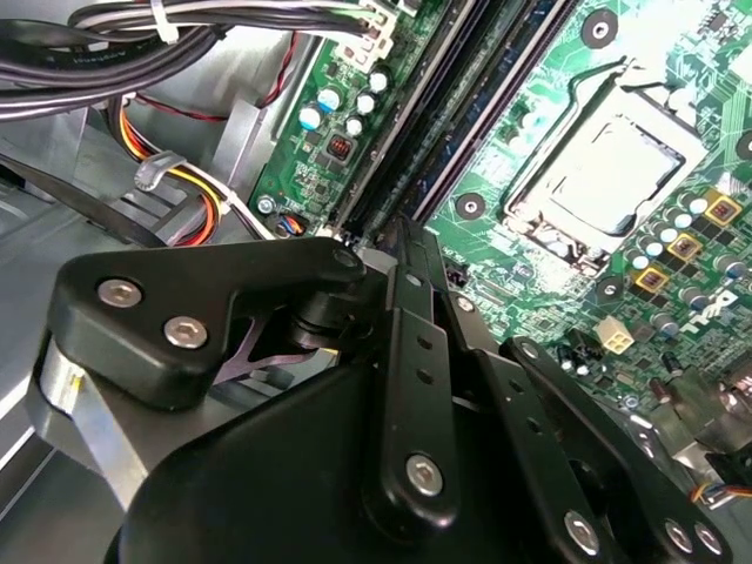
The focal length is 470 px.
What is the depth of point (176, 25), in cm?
11.6
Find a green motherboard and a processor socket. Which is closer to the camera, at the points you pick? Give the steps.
Green motherboard: pixel (538, 284), depth: about 20.9 cm
Processor socket: pixel (623, 147), depth: about 17.1 cm
Compare the depths: 17.1 < 20.9
Closer: processor socket
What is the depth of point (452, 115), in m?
0.168
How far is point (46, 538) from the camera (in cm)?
16.4
